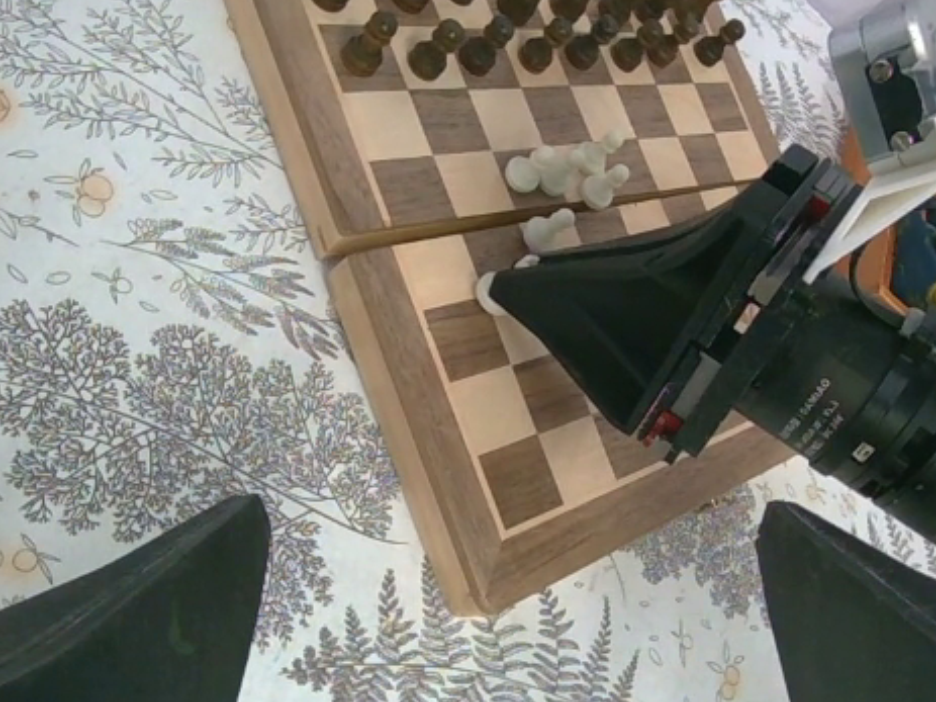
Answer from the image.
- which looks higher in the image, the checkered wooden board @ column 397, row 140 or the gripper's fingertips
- The checkered wooden board @ column 397, row 140.
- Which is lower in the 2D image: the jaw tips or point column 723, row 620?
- Point column 723, row 620.
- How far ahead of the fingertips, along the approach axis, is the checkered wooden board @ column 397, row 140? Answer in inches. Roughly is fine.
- Approx. 9 inches.
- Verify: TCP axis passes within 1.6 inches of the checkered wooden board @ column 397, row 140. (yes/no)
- no
